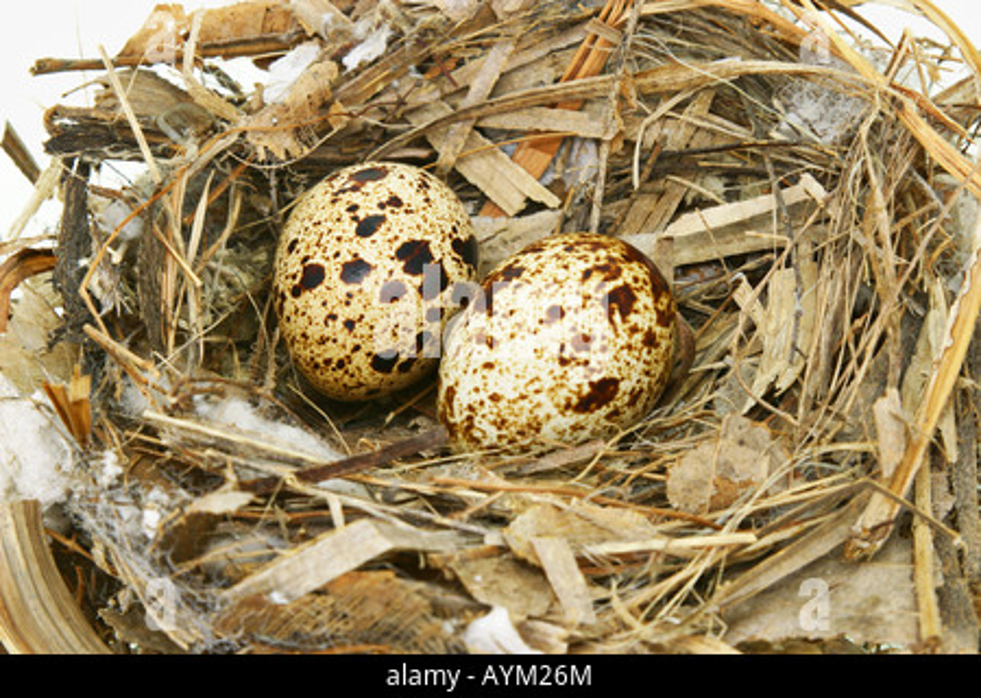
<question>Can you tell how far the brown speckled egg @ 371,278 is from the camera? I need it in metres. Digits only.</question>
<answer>0.211</answer>
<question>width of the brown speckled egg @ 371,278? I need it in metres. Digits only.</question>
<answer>0.026</answer>
